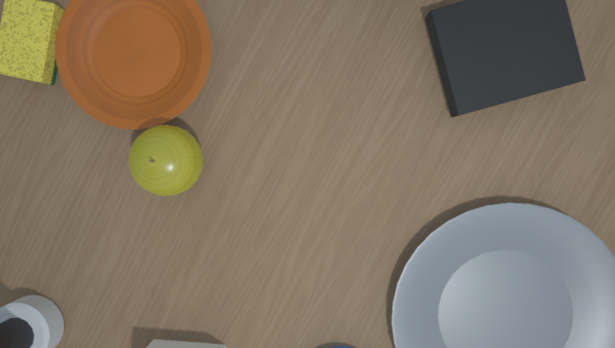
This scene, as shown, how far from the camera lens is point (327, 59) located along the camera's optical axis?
48.6 cm

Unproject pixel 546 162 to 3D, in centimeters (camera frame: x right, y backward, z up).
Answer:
(27.0, -48.2, 1.3)

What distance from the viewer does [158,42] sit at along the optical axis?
0.488 m

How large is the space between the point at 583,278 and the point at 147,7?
58.1 cm

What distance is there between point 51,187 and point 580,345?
64.1cm

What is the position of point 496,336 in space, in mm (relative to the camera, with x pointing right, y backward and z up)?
(217, -489, -187)

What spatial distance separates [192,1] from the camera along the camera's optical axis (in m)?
0.472

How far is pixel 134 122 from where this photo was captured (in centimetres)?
48.2

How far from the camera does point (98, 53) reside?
49.2 centimetres

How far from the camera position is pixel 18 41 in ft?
1.549

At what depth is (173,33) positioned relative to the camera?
19.19 inches

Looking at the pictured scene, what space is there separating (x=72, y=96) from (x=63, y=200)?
0.407ft

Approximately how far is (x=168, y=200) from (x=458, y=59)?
363 millimetres

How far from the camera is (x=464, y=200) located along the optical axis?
487mm

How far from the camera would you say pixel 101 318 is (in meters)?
0.510

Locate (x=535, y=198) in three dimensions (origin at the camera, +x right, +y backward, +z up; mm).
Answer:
(258, -484, -28)
